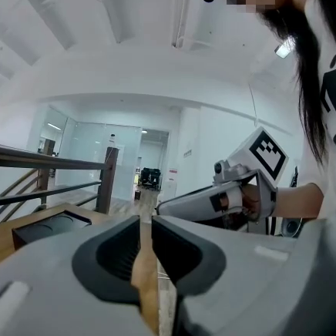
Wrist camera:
For the spot at (54, 158) versus the spot at (38, 133), closer to the camera is the spot at (54, 158).
For the spot at (51, 125) versus the spot at (131, 94), closer to the camera is the spot at (131, 94).
Measured point to point, the spot at (54, 158) and the spot at (186, 184) are 1.89 m apart.
The z-distance from the camera to the spot at (225, 67) is 1.71 m.
The image puts the spot at (186, 184) at a depth of 2.07 m.
The spot at (55, 201) sits 1.77 m from the camera.
A straight line from the spot at (131, 94) to the spot at (225, 67) would be 1.88 m long.
